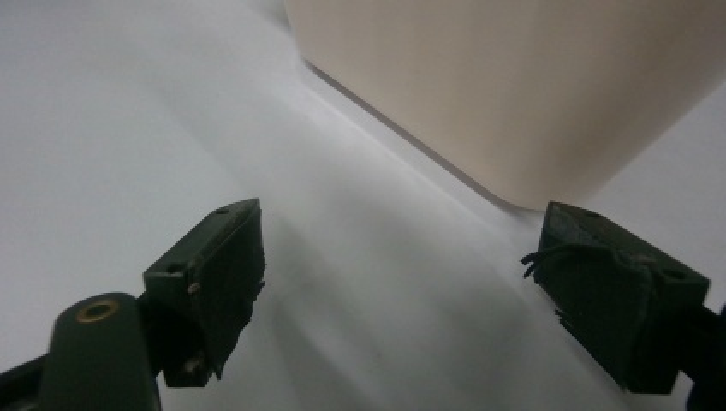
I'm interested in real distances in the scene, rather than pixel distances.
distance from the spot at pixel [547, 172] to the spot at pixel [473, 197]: 3.3 centimetres
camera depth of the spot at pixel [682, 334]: 6.6 centimetres
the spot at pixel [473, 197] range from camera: 12.8 centimetres
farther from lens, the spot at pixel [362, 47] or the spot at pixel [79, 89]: The spot at pixel [79, 89]
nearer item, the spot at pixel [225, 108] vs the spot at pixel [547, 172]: The spot at pixel [547, 172]
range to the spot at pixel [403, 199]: 12.8 centimetres
